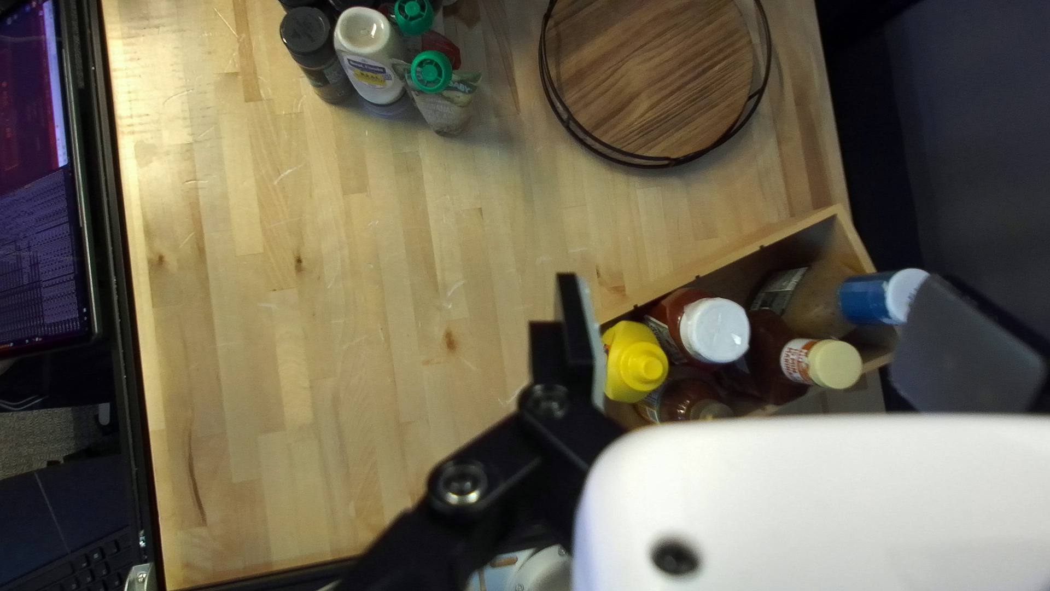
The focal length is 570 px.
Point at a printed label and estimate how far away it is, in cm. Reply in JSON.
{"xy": [796, 349], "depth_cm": 44.5}
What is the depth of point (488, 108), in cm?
61.3
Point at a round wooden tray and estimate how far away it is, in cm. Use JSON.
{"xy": [647, 62], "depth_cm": 60.4}
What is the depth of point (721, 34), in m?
0.613
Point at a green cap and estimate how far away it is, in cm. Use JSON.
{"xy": [432, 66], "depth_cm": 45.5}
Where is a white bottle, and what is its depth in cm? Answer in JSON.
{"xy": [369, 41], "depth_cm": 47.4}
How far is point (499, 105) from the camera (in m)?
0.614
